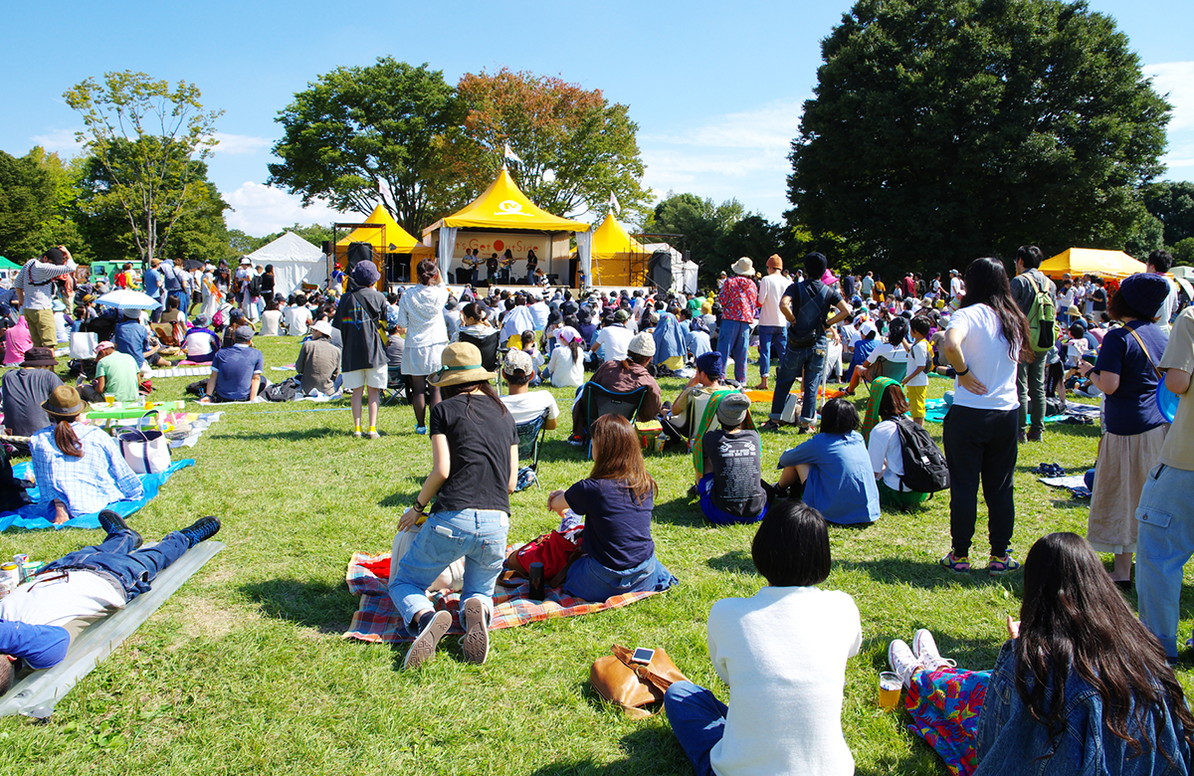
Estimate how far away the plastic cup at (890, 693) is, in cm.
295.7
